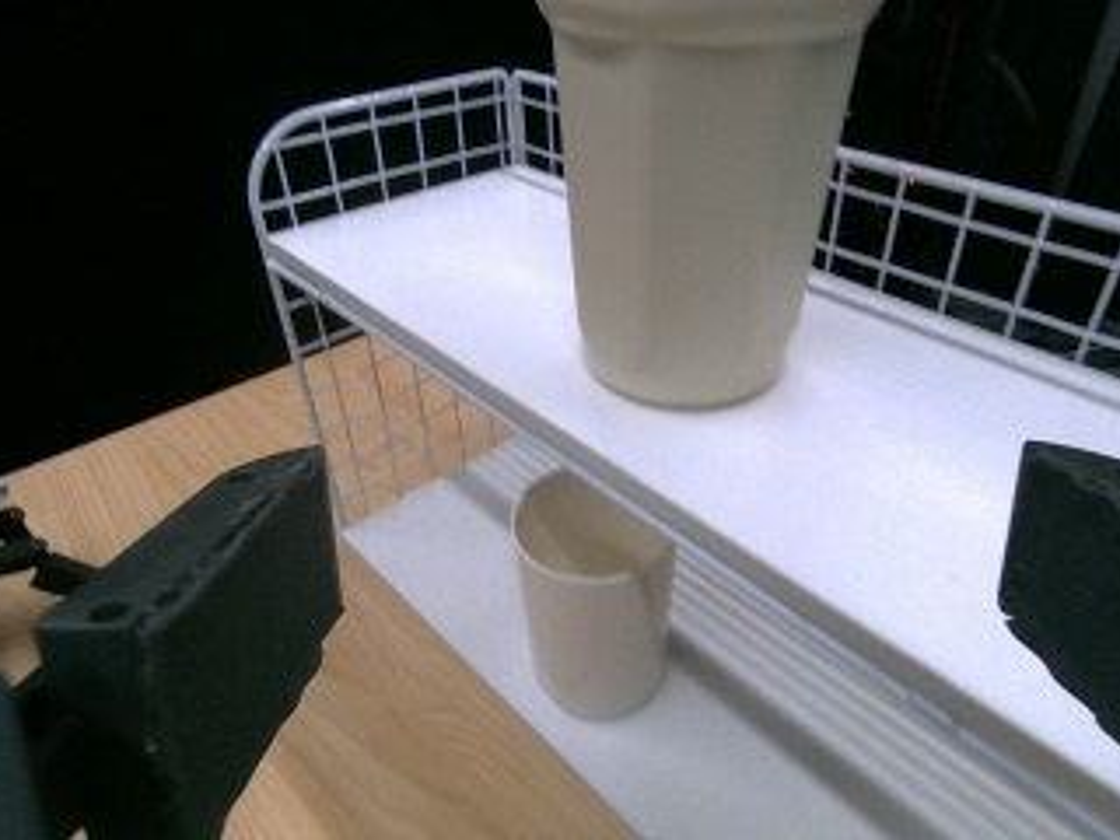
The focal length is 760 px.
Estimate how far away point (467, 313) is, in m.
0.294
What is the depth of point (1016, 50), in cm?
177.1
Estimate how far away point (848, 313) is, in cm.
29.1
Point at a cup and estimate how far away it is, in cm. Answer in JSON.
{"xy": [593, 554], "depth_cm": 36.3}
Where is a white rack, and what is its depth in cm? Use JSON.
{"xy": [845, 474], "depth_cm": 21.6}
